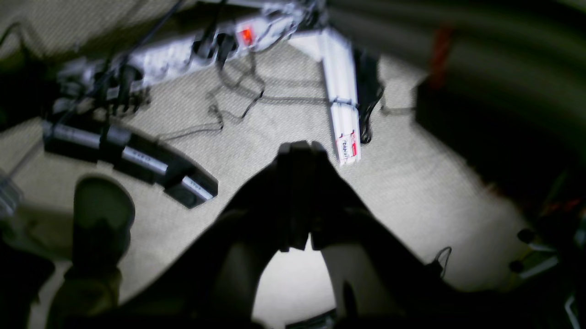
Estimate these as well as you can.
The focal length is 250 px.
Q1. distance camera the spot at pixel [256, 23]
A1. ~39.3cm

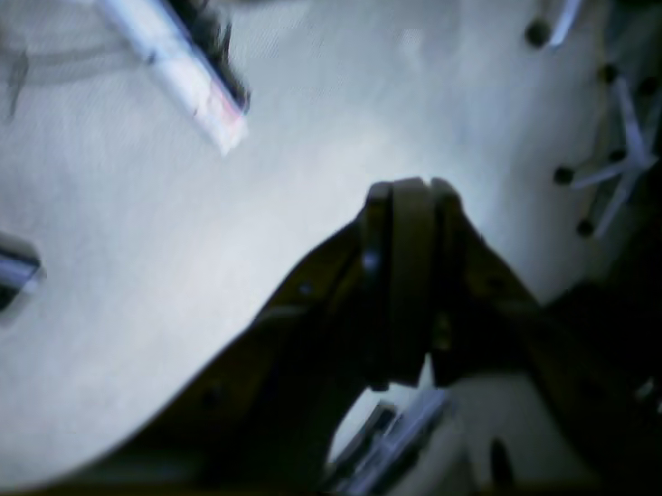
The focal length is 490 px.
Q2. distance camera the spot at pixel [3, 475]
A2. ~88.3cm

